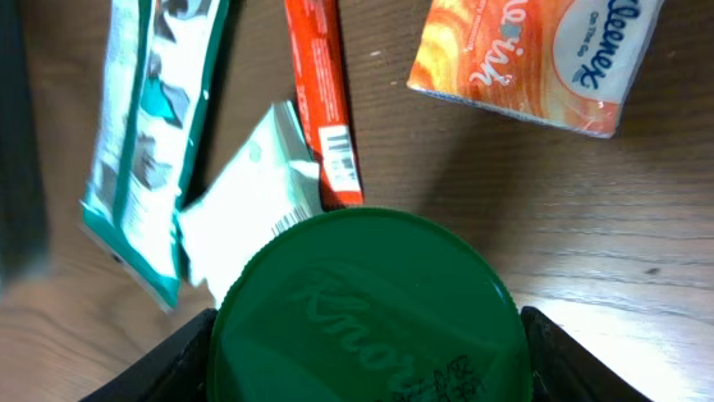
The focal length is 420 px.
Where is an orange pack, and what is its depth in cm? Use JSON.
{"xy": [536, 37], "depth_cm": 13.1}
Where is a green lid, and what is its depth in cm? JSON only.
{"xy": [371, 338], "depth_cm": 7.3}
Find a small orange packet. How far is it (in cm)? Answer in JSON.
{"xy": [316, 16], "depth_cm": 19.9}
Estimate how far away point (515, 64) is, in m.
0.136
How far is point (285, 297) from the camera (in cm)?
7.6
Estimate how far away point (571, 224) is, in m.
0.161
